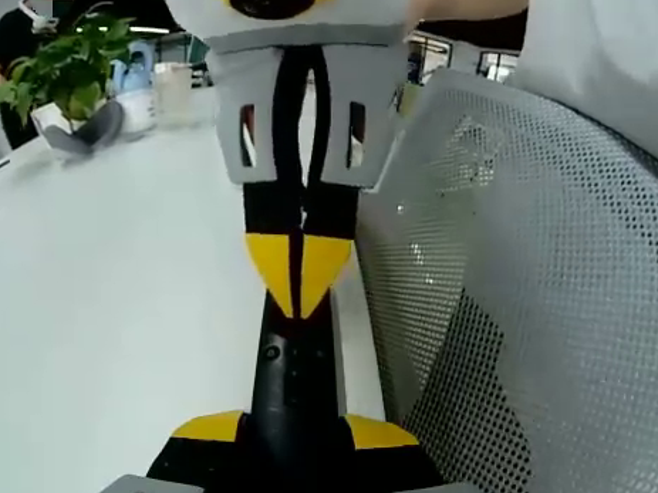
1. Is the spot at pixel [132, 425] more remote from the camera than the white table @ [70, 326]? True or false?
false
2. Not the pixel distance, the real one: how far is the black remote control @ [294, 375] from the spot at pixel [185, 166]? No need to be exact. Don't use digits.
thirty-three centimetres
3. how far away is the black remote control @ [294, 375] from the camera in this shot
No need to be exact. Don't use digits.
twelve centimetres
4. how far is it the spot at pixel [253, 179] to the white table @ [70, 326]
No need to be exact. Don't use digits.
sixteen centimetres
5. From this vantage point, how far off is the spot at pixel [185, 166]? No need to be exact. Don't use digits.
thirty-five centimetres
6. How far away from the viewer does the spot at pixel [253, 179] sit? No need to be exact. Don't use digits.
twelve centimetres
7. please estimate depth for the spot at pixel [449, 438]
No need to be exact. Don't use digits.
fourteen centimetres
